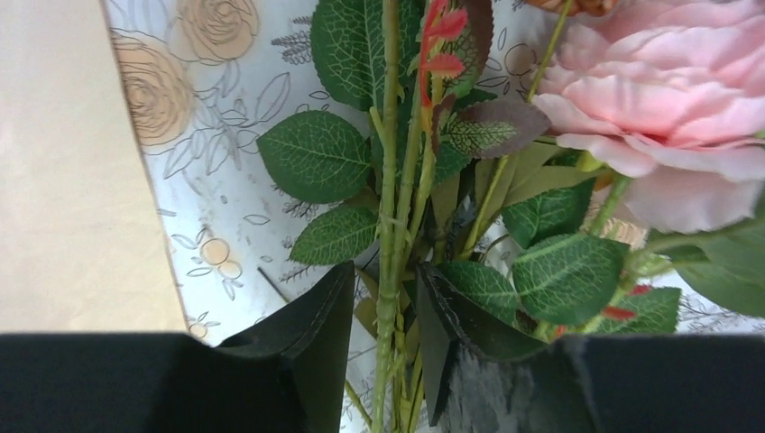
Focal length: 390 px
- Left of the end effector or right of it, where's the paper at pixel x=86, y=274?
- I'd say left.
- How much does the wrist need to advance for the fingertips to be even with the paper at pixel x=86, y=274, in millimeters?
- About 7 millimeters.
